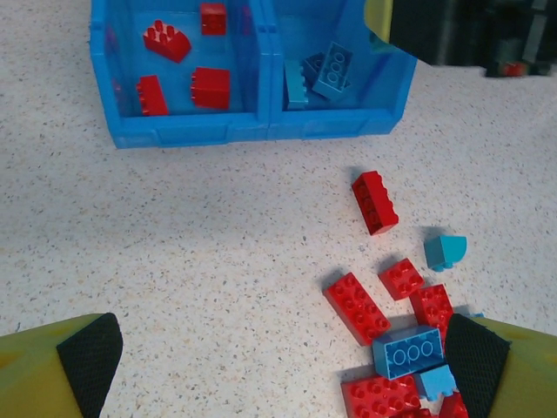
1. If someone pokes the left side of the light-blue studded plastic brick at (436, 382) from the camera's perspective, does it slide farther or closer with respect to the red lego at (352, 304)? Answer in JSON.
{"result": "farther"}
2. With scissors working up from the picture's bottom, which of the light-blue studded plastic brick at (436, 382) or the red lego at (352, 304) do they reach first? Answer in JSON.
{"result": "the light-blue studded plastic brick"}
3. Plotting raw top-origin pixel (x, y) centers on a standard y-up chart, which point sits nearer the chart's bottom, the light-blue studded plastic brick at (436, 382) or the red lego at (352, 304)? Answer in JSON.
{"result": "the red lego"}
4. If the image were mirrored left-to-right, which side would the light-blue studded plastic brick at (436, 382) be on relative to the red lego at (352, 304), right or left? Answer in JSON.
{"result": "left"}
